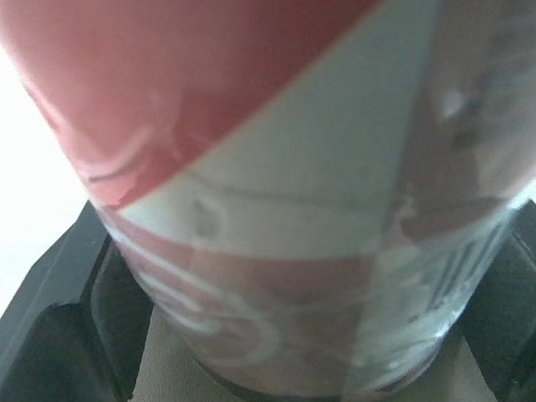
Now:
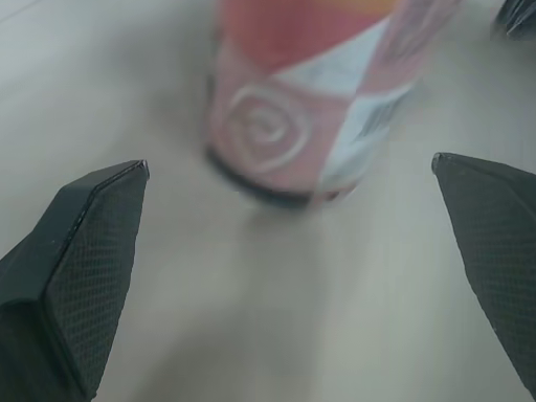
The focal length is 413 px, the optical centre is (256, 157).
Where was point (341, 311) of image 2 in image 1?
out of view
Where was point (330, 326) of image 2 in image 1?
out of view
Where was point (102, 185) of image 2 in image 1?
on the gripper
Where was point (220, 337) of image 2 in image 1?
out of view
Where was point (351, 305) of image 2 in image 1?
out of view
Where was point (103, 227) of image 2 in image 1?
on the gripper
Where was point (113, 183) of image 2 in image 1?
on the gripper
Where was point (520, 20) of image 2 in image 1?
out of view
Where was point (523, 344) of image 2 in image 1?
on the gripper
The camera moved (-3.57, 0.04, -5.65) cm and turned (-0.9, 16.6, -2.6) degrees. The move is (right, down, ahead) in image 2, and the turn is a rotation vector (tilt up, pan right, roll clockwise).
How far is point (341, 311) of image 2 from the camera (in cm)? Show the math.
Match in image 1: out of view, so can't triangulate
Depth ~ 13.6 cm
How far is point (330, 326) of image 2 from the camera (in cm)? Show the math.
Match in image 1: out of view, so can't triangulate
Depth ~ 13.2 cm
